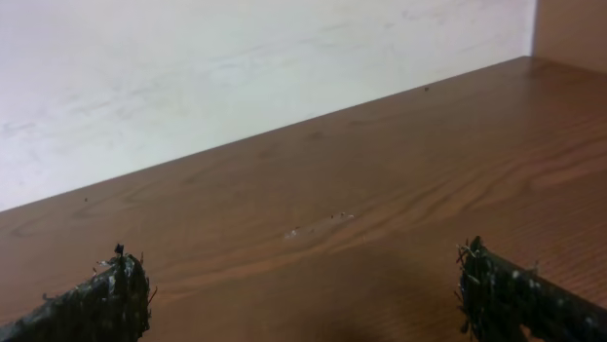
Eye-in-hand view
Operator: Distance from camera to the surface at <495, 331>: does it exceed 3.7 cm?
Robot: Yes.
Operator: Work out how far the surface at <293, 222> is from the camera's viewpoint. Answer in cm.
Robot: 37.3
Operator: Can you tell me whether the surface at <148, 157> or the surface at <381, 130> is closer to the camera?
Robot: surface at <381, 130>
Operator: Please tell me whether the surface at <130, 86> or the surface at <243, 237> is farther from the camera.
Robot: surface at <130, 86>
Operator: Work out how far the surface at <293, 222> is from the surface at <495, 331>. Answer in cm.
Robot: 29.8
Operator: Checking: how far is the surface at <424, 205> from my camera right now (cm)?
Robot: 34.6
